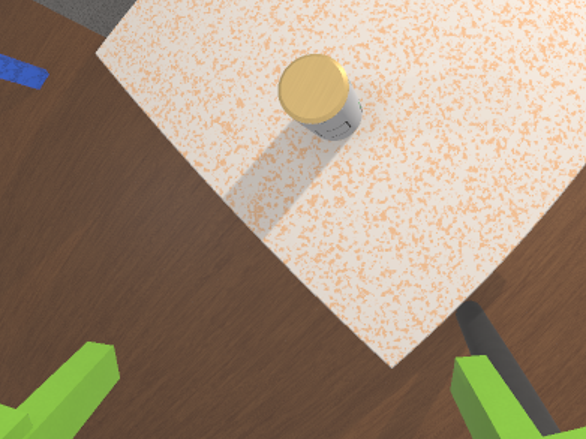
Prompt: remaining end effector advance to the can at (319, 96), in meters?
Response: 0.282 meters.

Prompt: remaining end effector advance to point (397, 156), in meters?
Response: 0.381 meters.

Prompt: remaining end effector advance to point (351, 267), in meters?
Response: 0.371 meters.

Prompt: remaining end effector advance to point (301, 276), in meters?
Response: 0.381 meters.

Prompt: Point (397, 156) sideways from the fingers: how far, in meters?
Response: 0.096 meters right.

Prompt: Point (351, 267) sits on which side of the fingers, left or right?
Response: Right.

